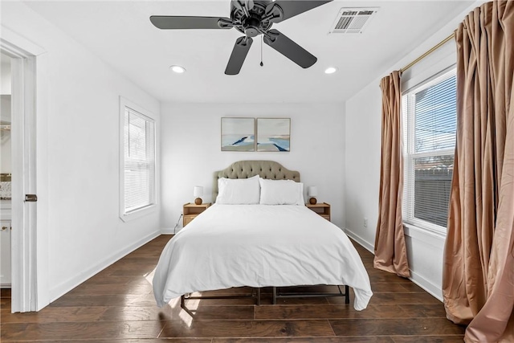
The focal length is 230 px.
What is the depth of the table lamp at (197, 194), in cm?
400.8
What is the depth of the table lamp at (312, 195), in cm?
406.2
